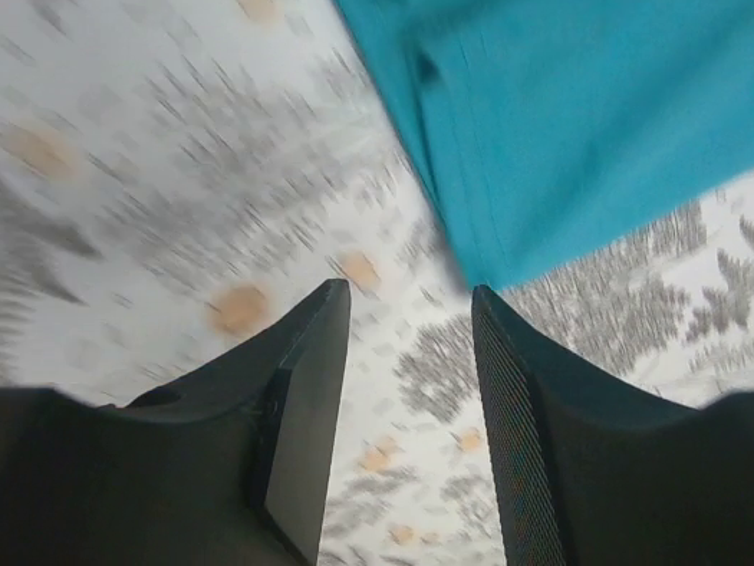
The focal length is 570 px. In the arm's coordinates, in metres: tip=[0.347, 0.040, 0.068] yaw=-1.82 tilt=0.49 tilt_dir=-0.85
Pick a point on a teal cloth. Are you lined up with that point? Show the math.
Teal cloth: pixel (589, 48)
Where the gripper would land: (359, 204)
Offset right in the image ≈ 0.082 m
Offset up in the image ≈ 0.050 m
Image right, in the arm's axes = (cos(yaw), sin(yaw)) = (cos(-1.82), sin(-1.82)) = (-0.247, -0.969)
Image up, in the arm's axes = (-sin(yaw), cos(yaw)) = (0.969, -0.247)
Move = offset right · image right + offset up · image up = 0.082 · (-0.247, -0.969) + 0.050 · (0.969, -0.247) = (0.028, -0.092) m
Goal = tip + move = (0.347, 0.040) + (0.028, -0.092) = (0.375, -0.052) m
Distance to move = √(0.028² + (-0.092)²) = 0.096 m
Lined up (within 0.02 m)? 0.096 ≥ 0.02, so no
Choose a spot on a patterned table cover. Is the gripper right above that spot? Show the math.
Patterned table cover: pixel (181, 150)
Where the gripper would land: (359, 204)
Offset right in the image ≈ -0.055 m
Offset up in the image ≈ 0.025 m
Image right, in the arm's axes = (cos(yaw), sin(yaw)) = (cos(-1.82), sin(-1.82)) = (-0.247, -0.969)
Image up, in the arm's axes = (-sin(yaw), cos(yaw)) = (0.969, -0.247)
Move = offset right · image right + offset up · image up = -0.055 · (-0.247, -0.969) + 0.025 · (0.969, -0.247) = (0.038, 0.047) m
Goal = tip + move = (0.347, 0.040) + (0.038, 0.047) = (0.385, 0.087) m
Distance to move = √(0.038² + 0.047²) = 0.060 m
Lined up (within 0.02 m)? 0.060 ≥ 0.02, so no
